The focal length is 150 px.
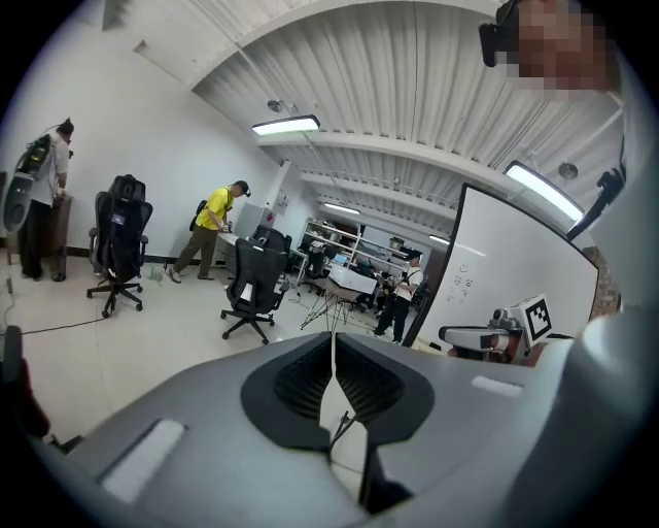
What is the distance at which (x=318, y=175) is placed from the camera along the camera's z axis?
148.87 inches

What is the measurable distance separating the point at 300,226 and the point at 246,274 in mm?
3712

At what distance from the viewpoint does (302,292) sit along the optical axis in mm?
3516

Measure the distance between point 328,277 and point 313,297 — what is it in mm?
1145

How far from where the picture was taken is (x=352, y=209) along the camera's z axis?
4.332m

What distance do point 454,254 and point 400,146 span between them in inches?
73.01

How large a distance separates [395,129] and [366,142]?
1.452ft

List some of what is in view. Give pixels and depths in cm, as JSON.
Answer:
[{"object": "yellow shirt", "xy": [216, 209], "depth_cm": 176.3}]

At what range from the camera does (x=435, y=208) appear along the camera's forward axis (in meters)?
2.826

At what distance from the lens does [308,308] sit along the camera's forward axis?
9.156ft

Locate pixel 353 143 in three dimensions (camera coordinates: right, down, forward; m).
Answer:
(0.289, -1.605, 1.893)

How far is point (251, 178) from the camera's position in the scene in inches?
113.46

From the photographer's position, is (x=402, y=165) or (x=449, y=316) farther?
(x=402, y=165)

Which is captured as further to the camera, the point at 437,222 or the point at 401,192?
the point at 437,222

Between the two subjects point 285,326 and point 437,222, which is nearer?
point 285,326

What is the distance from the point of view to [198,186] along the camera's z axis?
1955 mm

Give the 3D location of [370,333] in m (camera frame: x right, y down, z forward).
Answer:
(0.680, 1.393, 2.650)

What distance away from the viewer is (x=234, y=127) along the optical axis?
2038 millimetres
